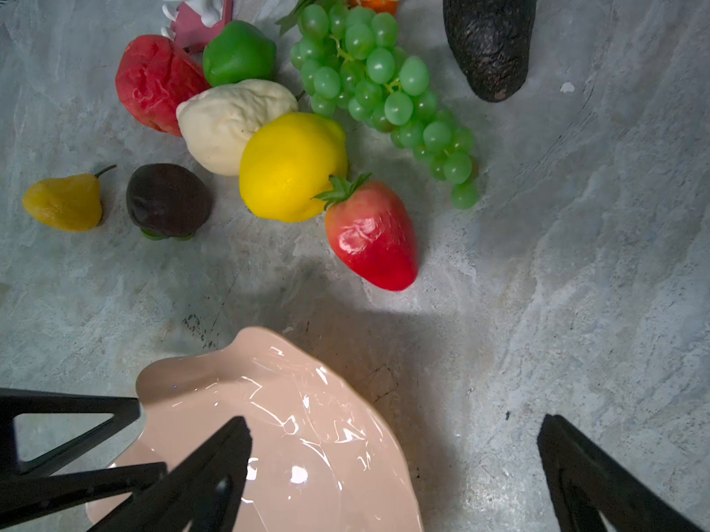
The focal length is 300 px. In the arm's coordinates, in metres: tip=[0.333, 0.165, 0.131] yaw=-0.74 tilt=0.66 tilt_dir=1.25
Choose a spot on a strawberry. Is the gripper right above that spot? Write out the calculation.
Strawberry: pixel (371, 240)
Where the gripper would land: (445, 359)
Error right in the picture ≈ -0.038 m
Error up in the picture ≈ 0.075 m
Picture right, in the arm's axes = (cos(yaw), sin(yaw)) = (cos(-0.74), sin(-0.74)) = (0.738, -0.674)
Picture up, in the arm's axes = (-sin(yaw), cos(yaw)) = (0.674, 0.738)
Move = error right * picture right + error up * picture up = -0.038 * (0.738, -0.674) + 0.075 * (0.674, 0.738) = (0.023, 0.081) m
New position = tip + move = (0.333, 0.165) + (0.023, 0.081) = (0.356, 0.246) m
Distance to move = sqrt(0.023^2 + 0.081^2) = 0.084 m
Lined up (within 0.02 m)? 0.084 >= 0.02, so no
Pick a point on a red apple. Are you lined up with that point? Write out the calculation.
Red apple: pixel (156, 88)
Where the gripper would land: (445, 359)
Error right in the picture ≈ -0.228 m
Error up in the picture ≈ 0.207 m
Picture right, in the arm's axes = (cos(yaw), sin(yaw)) = (cos(-0.74), sin(-0.74)) = (0.738, -0.674)
Picture up, in the arm's axes = (-sin(yaw), cos(yaw)) = (0.674, 0.738)
Move = error right * picture right + error up * picture up = -0.228 * (0.738, -0.674) + 0.207 * (0.674, 0.738) = (-0.029, 0.306) m
New position = tip + move = (0.333, 0.165) + (-0.029, 0.306) = (0.304, 0.471) m
Distance to move = sqrt((-0.029)^2 + 0.306^2) = 0.307 m
Lined up (within 0.02 m)? 0.307 >= 0.02, so no
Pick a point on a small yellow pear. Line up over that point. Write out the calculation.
Small yellow pear: pixel (64, 203)
Where the gripper would land: (445, 359)
Error right in the picture ≈ -0.375 m
Error up in the picture ≈ 0.134 m
Picture right, in the arm's axes = (cos(yaw), sin(yaw)) = (cos(-0.74), sin(-0.74)) = (0.738, -0.674)
Picture up, in the arm's axes = (-sin(yaw), cos(yaw)) = (0.674, 0.738)
Move = error right * picture right + error up * picture up = -0.375 * (0.738, -0.674) + 0.134 * (0.674, 0.738) = (-0.186, 0.352) m
New position = tip + move = (0.333, 0.165) + (-0.186, 0.352) = (0.147, 0.517) m
Distance to move = sqrt((-0.186)^2 + 0.352^2) = 0.398 m
Lined up before moving (within 0.02 m)? 0.398 >= 0.02, so no
